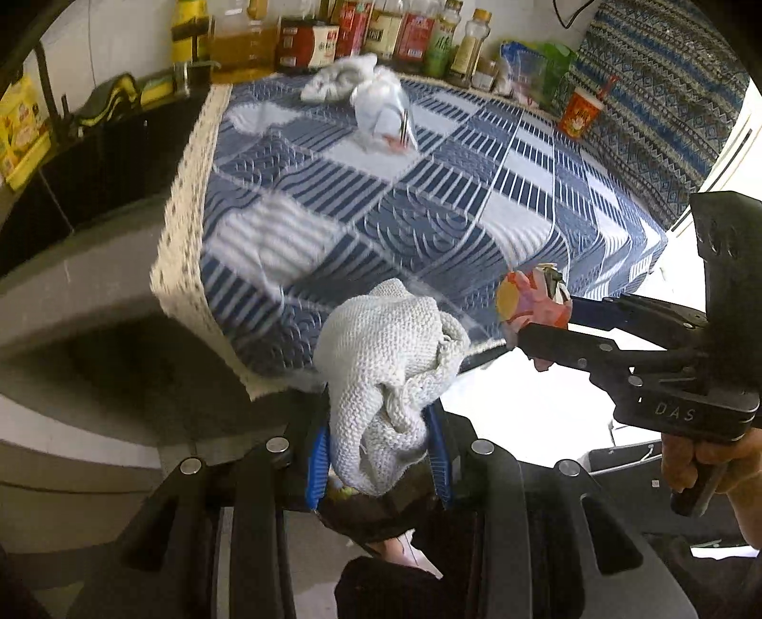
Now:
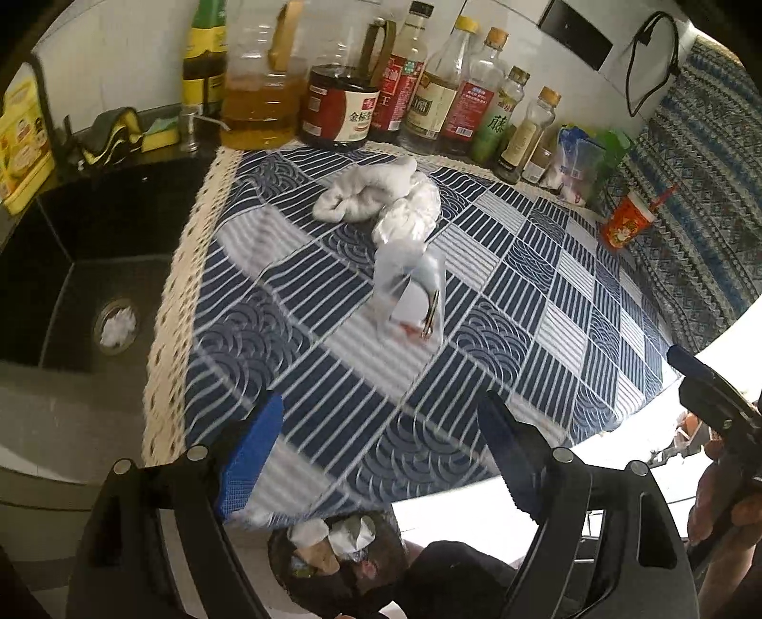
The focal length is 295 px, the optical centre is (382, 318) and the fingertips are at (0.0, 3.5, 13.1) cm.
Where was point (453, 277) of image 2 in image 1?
[420, 128]
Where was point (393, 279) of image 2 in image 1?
[372, 120]
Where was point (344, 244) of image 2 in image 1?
[328, 115]
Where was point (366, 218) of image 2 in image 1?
[344, 96]
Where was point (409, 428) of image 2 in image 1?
[404, 195]
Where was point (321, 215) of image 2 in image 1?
[308, 98]
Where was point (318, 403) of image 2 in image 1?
[322, 183]
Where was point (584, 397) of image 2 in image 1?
[562, 209]
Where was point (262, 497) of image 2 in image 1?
[276, 246]
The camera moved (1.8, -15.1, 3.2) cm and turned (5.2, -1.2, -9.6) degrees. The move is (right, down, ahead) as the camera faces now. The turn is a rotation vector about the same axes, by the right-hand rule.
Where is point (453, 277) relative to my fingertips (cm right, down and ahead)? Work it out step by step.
In image 1: (420, 128)
Lens distortion: too large to triangulate
Depth by eye ≈ 28.8 cm
Right of the camera ≈ 7.1 cm
Down from the camera ≈ -4.0 cm
Offset = (right, down, depth) − fingertips = (7.1, -4.0, 28.8) − (0.0, 3.5, 13.1) = (7.1, -7.5, 15.7) cm
Would closing now pinch that exact spot? no
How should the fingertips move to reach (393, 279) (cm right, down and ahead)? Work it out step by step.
In image 1: (372, 120)
Lens distortion: too large to triangulate
Depth by eye ≈ 22.1 cm
Right of the camera = (x − centre x) × depth / focal length = (393 − 382) × 22.1 / 295 = 0.8 cm
Down from the camera = (y − centre y) × depth / focal length = (279 − 318) × 22.1 / 295 = -2.9 cm
Offset = (right, down, depth) − fingertips = (0.8, -2.9, 22.1) − (0.0, 3.5, 13.1) = (0.8, -6.4, 9.0) cm
Would closing now pinch that exact spot? no
